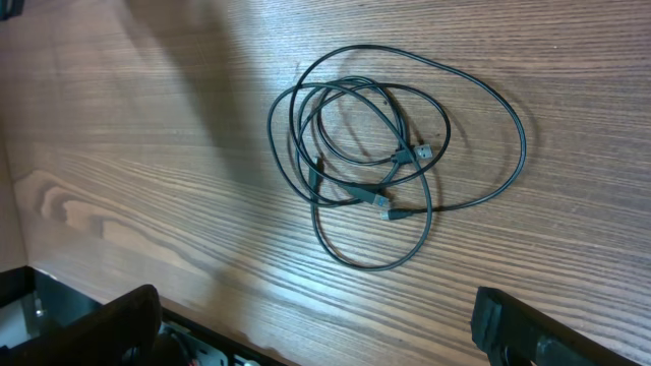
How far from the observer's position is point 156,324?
3.68 inches

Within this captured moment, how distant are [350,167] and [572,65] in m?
0.188

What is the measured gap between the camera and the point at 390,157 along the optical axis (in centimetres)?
30.1

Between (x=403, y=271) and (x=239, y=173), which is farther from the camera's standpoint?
(x=239, y=173)

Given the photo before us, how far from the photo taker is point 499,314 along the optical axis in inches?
3.33

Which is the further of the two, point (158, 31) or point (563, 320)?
point (158, 31)

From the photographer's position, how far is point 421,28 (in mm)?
270

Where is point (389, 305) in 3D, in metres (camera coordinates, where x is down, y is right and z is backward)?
(0.125, 0.068, -0.333)

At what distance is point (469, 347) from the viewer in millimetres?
302

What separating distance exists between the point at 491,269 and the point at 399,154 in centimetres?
12.7

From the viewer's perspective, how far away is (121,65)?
1.501 feet

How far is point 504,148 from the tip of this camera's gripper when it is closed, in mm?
226

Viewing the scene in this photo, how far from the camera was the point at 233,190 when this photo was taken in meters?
0.402

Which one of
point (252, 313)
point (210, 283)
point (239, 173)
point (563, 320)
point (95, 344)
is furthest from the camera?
point (210, 283)

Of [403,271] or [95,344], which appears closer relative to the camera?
[95,344]

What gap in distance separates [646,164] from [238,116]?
35.6cm

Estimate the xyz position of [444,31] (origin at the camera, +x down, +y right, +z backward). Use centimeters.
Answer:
(-12.1, 9.7, -26.2)

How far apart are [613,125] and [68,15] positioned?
0.678 metres

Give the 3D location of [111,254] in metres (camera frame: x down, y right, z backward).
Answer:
(0.126, -0.365, -0.566)

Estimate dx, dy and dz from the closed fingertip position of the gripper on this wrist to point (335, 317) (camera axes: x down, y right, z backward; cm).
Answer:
(11.7, 1.5, -27.3)

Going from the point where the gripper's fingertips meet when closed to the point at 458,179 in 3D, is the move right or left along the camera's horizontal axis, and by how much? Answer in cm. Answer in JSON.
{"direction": "right", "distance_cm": 11.5}

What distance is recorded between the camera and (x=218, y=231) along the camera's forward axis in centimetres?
42.8

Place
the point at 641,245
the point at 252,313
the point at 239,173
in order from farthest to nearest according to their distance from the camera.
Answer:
the point at 252,313 > the point at 239,173 > the point at 641,245

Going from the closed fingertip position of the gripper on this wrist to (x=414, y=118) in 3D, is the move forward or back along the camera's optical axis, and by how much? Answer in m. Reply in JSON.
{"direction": "forward", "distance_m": 0.191}

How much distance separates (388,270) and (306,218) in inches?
3.98

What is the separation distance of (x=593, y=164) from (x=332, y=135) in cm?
20.9

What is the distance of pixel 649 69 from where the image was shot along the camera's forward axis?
0.694ft
